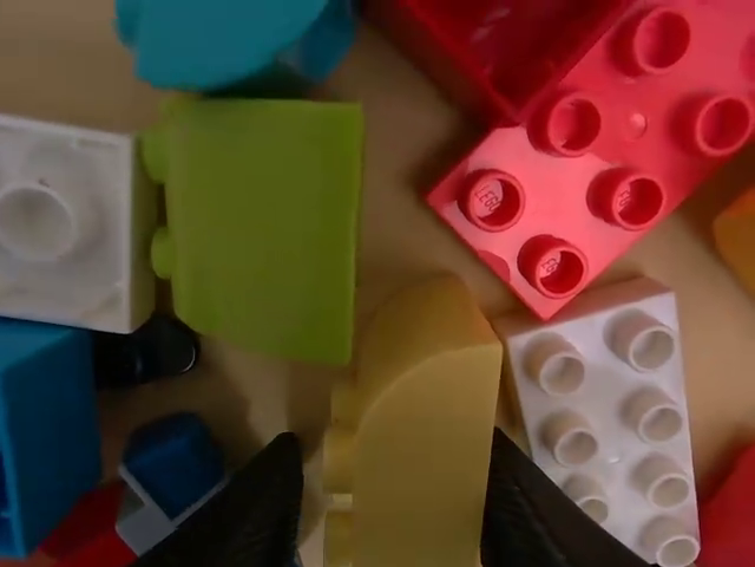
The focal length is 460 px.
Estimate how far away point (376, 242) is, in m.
0.088
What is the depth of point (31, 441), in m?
0.068
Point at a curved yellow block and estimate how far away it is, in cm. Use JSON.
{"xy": [409, 436], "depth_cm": 6.4}
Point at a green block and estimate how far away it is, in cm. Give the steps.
Pixel: (261, 176)
Opposite edges: (240, 346), (256, 100)
Span in the image = √((256 - 240)² + (346 - 100)²) = 247 px
Real span ≈ 3.2 cm
Depth = focal length × real span / span in the image = 460 × 3.2 / 247 = 6.0 cm
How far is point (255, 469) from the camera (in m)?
0.074
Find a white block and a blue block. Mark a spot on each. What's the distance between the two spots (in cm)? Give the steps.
White block: at (596, 372), depth ≈ 8.7 cm
Blue block: at (51, 466), depth ≈ 7.3 cm
Offset across the image ≈ 9.4 cm
Depth offset = 8.7 - 7.3 = 1.4 cm
Distance = √(offset across the image² + depth offset²) = √(9.4² + 1.4²) = 9.5 cm
